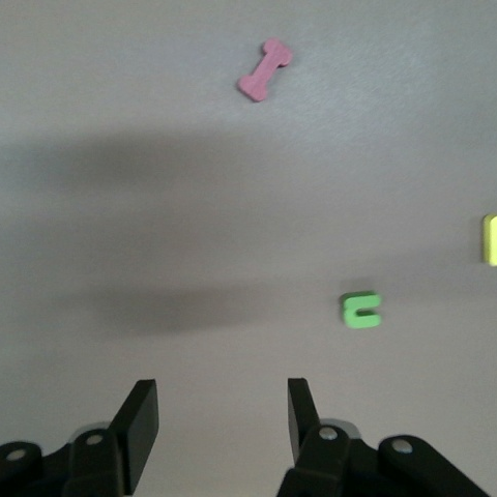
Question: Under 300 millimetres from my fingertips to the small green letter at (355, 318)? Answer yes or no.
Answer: Yes.

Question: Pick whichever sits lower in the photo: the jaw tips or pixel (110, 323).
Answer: The jaw tips.

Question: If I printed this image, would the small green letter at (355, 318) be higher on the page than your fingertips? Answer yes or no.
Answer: Yes.

